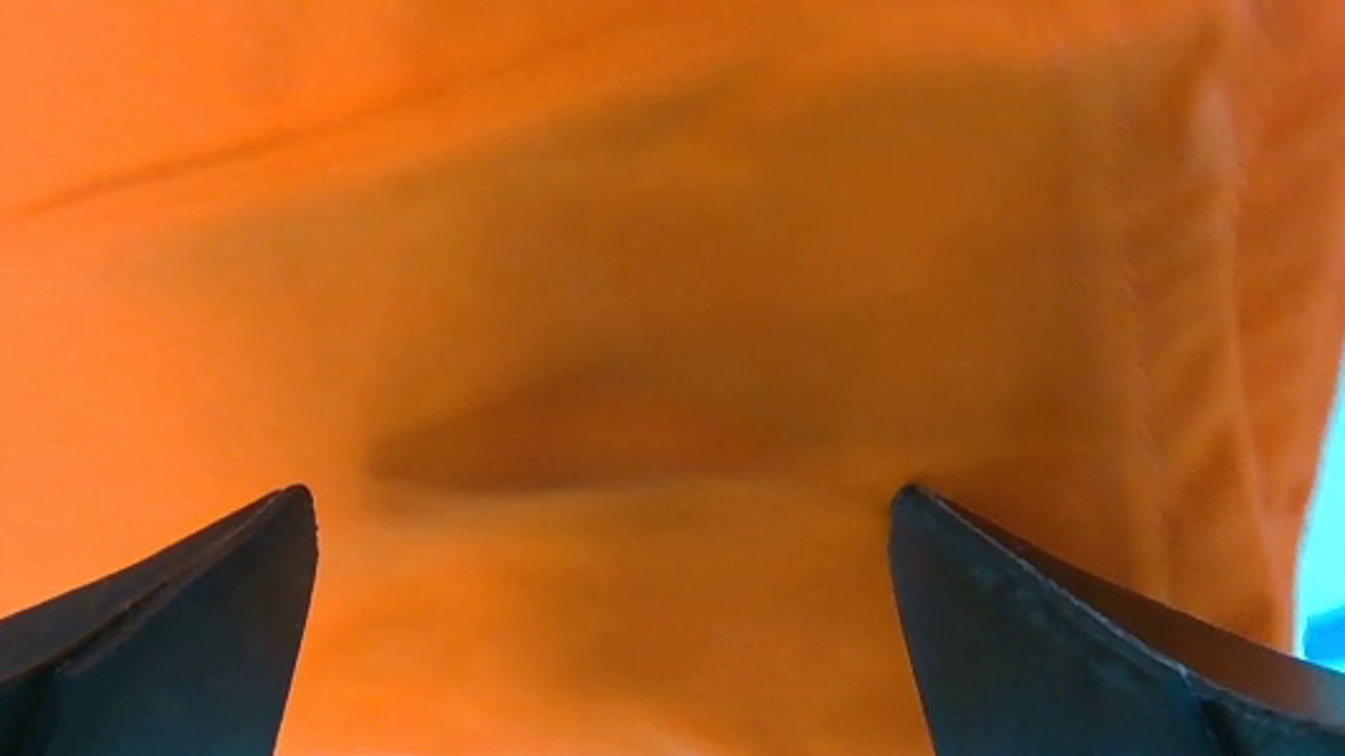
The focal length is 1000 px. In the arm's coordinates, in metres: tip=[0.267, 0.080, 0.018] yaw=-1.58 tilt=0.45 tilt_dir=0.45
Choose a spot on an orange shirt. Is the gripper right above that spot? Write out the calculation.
Orange shirt: at (592, 173)
Spot straight below the gripper: (609, 488)
Gap right in the image ≈ -0.002 m
Gap up in the image ≈ 0.049 m
Image right, in the arm's axes = (cos(yaw), sin(yaw)) = (cos(-1.58), sin(-1.58)) = (-0.009, -1.000)
Image up, in the arm's axes = (-sin(yaw), cos(yaw)) = (1.000, -0.009)
Move = gap right * image right + gap up * image up = -0.002 * (-0.009, -1.000) + 0.049 * (1.000, -0.009) = (0.049, 0.002) m
New position = tip + move = (0.267, 0.080) + (0.049, 0.002) = (0.316, 0.082) m
Distance to move = sqrt(0.049^2 + 0.002^2) = 0.049 m
Lined up (within 0.02 m)? 0.049 >= 0.02, so no
